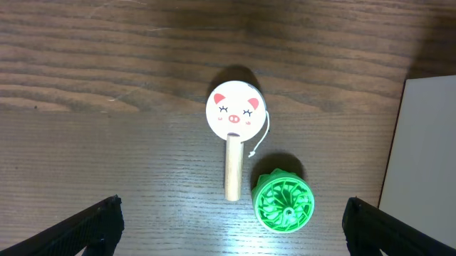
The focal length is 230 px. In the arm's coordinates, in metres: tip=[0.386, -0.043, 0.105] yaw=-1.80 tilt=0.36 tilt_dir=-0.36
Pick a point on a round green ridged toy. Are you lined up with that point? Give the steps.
Round green ridged toy: at (282, 195)
Spot straight below the gripper: (222, 152)
Offset right in the picture: about 0.048 m
Offset up in the picture: about -0.031 m
Picture right, in the arm's axes = (cos(yaw), sin(yaw)) = (cos(-1.80), sin(-1.80)) = (-0.227, -0.974)
Picture up, in the arm's axes = (-sin(yaw), cos(yaw)) = (0.974, -0.227)
Move = offset right * picture right + offset up * picture up = 0.048 * (-0.227, -0.974) + (-0.031) * (0.974, -0.227) = (-0.041, -0.040) m
New position = tip + move = (0.386, -0.043) + (-0.041, -0.040) = (0.345, -0.083) m
Distance to move = sqrt((-0.041)^2 + (-0.040)^2) = 0.057 m
Lined up (within 0.02 m)? 0.057 >= 0.02, so no
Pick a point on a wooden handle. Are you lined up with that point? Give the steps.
Wooden handle: at (235, 145)
Spot straight below the gripper: (222, 152)
Offset right in the picture: about 0.010 m
Offset up in the picture: about 0.011 m
Picture right, in the arm's axes = (cos(yaw), sin(yaw)) = (cos(-1.80), sin(-1.80)) = (-0.227, -0.974)
Picture up, in the arm's axes = (-sin(yaw), cos(yaw)) = (0.974, -0.227)
Move = offset right * picture right + offset up * picture up = 0.010 * (-0.227, -0.974) + 0.011 * (0.974, -0.227) = (0.008, -0.012) m
New position = tip + move = (0.386, -0.043) + (0.008, -0.012) = (0.394, -0.055) m
Distance to move = sqrt(0.008^2 + (-0.012)^2) = 0.014 m
Lined up (within 0.02 m)? 0.014 < 0.02, so yes
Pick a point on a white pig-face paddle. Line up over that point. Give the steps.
White pig-face paddle: at (236, 113)
Spot straight below the gripper: (222, 152)
Offset right in the picture: about 0.011 m
Offset up in the picture: about 0.036 m
Picture right, in the arm's axes = (cos(yaw), sin(yaw)) = (cos(-1.80), sin(-1.80)) = (-0.227, -0.974)
Picture up, in the arm's axes = (-sin(yaw), cos(yaw)) = (0.974, -0.227)
Move = offset right * picture right + offset up * picture up = 0.011 * (-0.227, -0.974) + 0.036 * (0.974, -0.227) = (0.033, -0.019) m
New position = tip + move = (0.386, -0.043) + (0.033, -0.019) = (0.419, -0.062) m
Distance to move = sqrt(0.033^2 + (-0.019)^2) = 0.038 m
Lined up before moving (within 0.02 m)? 0.038 >= 0.02, so no
